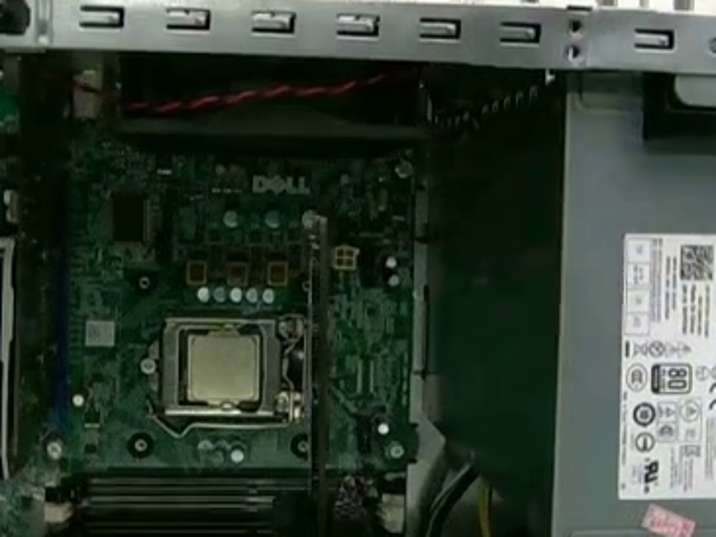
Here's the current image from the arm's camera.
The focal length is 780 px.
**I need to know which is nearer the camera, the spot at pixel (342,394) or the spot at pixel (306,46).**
The spot at pixel (306,46), I think.

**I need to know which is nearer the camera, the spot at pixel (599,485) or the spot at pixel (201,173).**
The spot at pixel (599,485), I think.

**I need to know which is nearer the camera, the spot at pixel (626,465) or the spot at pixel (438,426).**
The spot at pixel (626,465), I think.

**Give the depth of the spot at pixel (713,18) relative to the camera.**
0.219 meters, roughly.

